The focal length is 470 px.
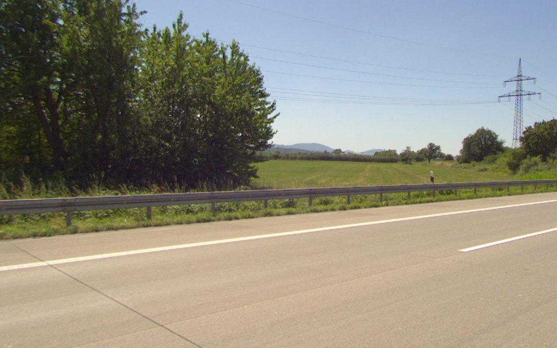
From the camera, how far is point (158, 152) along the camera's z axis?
2026 centimetres

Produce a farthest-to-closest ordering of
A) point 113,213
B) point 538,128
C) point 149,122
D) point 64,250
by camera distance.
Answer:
point 538,128 → point 149,122 → point 113,213 → point 64,250

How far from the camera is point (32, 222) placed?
1217cm

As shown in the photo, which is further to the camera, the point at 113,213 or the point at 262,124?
the point at 262,124

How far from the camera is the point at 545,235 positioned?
992cm

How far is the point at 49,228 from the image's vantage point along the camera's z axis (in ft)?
34.6

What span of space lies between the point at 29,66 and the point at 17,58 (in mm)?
1802

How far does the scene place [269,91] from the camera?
2702 cm

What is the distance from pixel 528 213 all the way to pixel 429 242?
24.1 ft

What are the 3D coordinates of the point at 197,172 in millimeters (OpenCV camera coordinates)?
(-3641, -58, 21563)

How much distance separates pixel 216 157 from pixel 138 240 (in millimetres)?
13828

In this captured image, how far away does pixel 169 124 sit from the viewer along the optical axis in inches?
841

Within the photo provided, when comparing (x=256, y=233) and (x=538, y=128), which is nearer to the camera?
(x=256, y=233)

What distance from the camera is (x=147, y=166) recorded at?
21029 millimetres

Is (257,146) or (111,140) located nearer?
(111,140)

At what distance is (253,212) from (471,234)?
245 inches

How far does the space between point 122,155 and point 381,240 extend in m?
14.5

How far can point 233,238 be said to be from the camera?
9.63 meters

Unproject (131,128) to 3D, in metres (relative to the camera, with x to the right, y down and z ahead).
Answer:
(-6.54, -1.95, 21.30)

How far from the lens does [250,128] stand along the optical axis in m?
23.0

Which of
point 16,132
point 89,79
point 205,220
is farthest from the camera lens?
point 16,132

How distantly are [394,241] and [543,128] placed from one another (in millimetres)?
75270

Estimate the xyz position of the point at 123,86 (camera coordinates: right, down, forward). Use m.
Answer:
(-7.43, -4.04, 22.84)
